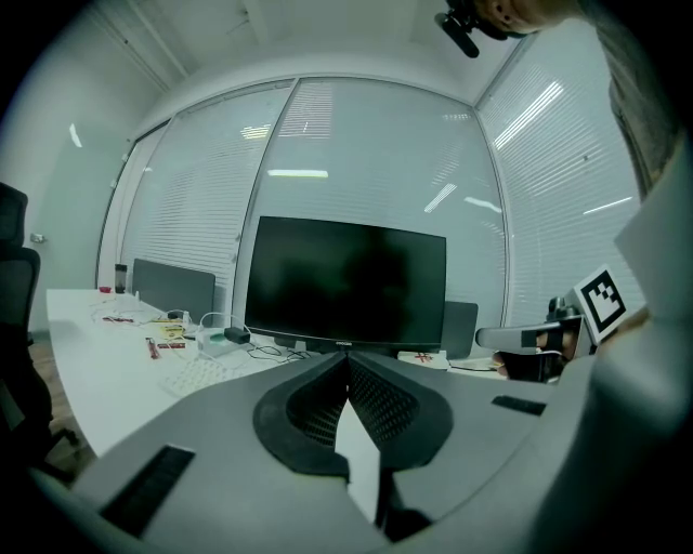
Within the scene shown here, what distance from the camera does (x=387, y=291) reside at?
0.463 meters

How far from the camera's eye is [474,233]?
642 millimetres

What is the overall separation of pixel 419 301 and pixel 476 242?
48.5 centimetres

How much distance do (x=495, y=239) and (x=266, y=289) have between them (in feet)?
3.348

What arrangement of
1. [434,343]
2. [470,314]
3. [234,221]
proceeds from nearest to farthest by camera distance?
[434,343] < [470,314] < [234,221]

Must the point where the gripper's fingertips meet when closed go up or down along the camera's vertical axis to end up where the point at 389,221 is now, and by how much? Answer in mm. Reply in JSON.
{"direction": "up", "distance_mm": 273}

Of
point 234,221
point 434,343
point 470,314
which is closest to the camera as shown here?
point 434,343

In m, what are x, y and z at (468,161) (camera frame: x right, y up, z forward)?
(0.676, 0.625, 0.669)

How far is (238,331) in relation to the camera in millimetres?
491

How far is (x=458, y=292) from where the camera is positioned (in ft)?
2.049

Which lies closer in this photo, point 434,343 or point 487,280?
point 434,343

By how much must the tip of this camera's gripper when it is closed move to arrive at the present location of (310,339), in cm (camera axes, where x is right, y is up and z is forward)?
(-11.0, -13.2, 33.1)

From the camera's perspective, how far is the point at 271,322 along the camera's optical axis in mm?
438

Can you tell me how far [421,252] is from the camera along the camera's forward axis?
481 millimetres

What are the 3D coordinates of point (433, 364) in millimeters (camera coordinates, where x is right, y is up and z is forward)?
(276, -283, 440)

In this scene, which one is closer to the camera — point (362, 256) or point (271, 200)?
point (362, 256)

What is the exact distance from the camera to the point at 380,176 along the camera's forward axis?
654 mm

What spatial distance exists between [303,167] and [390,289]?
2.144 ft

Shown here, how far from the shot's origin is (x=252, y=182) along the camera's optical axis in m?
0.631

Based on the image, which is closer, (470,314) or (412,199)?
(470,314)

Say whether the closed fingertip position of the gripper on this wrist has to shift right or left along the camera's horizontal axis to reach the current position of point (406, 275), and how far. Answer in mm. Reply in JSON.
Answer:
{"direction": "right", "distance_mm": 174}

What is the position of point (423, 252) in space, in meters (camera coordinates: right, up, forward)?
(0.245, 0.068, 0.481)

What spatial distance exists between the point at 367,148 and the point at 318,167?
0.833 ft

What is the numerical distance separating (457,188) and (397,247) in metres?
0.545

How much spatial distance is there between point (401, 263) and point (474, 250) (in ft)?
1.529

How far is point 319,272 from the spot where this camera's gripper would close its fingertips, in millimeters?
363

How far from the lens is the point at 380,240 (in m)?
0.477
